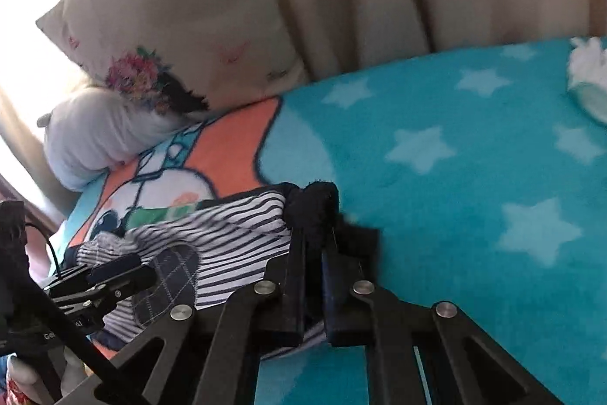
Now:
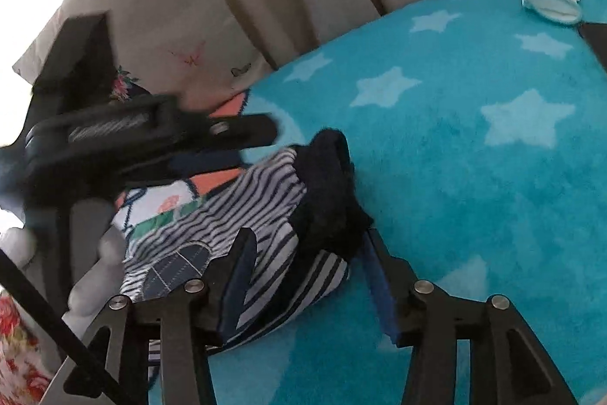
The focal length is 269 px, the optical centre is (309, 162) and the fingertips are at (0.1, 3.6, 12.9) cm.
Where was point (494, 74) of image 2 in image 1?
[525, 168]
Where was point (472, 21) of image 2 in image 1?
[518, 94]
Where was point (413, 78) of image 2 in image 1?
[449, 147]
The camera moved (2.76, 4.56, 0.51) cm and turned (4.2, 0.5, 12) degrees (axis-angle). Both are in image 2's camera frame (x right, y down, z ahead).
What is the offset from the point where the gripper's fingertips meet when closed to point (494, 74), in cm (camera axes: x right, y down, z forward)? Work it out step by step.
Same point in image 1: (525, 168)
Lens distortion: too large to triangulate
Depth ≈ 15.2 cm
Right of the camera ≈ 13.3 cm
Down from the camera ≈ -6.4 cm
Offset = (right, down, depth) - fingertips = (13.3, -6.4, 15.2) - (0.1, 3.6, 12.9) = (13.2, -10.0, 2.3) cm
Between the fingers? no
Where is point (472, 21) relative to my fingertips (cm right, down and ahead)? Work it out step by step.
Same point in image 1: (518, 94)
Lens distortion: too large to triangulate
Depth ≈ 20.6 cm
Right of the camera ≈ 16.5 cm
Down from the camera ≈ -14.2 cm
Offset = (right, down, depth) - fingertips = (16.5, -14.2, 20.6) - (0.1, 3.6, 12.9) = (16.4, -17.8, 7.7) cm
Between the fingers? no
